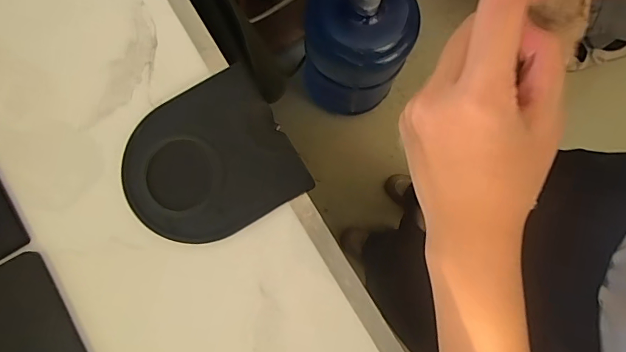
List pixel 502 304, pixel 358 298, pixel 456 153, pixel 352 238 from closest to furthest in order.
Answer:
1. pixel 456 153
2. pixel 502 304
3. pixel 358 298
4. pixel 352 238

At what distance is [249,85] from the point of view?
1.195 feet

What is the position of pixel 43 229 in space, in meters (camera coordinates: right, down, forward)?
(-0.223, 0.044, 0.343)

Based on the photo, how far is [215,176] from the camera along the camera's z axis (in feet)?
1.141

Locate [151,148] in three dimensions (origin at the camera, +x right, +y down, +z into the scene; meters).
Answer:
(-0.137, -0.023, 0.351)

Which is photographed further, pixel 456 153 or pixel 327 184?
pixel 327 184

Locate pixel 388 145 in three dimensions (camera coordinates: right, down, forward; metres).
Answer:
(0.215, -0.088, 1.187)

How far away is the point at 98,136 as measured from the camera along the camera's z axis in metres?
0.358

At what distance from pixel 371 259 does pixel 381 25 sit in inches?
22.35

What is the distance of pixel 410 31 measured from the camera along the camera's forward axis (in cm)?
92.8

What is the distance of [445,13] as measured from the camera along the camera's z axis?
1332 mm

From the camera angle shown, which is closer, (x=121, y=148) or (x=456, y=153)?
(x=456, y=153)

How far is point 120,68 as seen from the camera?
36.6cm

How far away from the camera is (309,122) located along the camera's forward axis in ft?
3.821

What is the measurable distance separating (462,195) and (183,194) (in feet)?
0.782

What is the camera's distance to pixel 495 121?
0.511ft

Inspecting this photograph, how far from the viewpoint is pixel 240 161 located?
351 millimetres

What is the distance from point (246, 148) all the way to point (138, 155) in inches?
3.60

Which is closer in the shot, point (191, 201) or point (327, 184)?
point (191, 201)

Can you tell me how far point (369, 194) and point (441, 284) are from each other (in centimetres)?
93.5

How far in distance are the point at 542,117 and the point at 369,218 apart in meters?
0.967

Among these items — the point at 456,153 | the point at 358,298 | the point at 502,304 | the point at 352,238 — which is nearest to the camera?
the point at 456,153
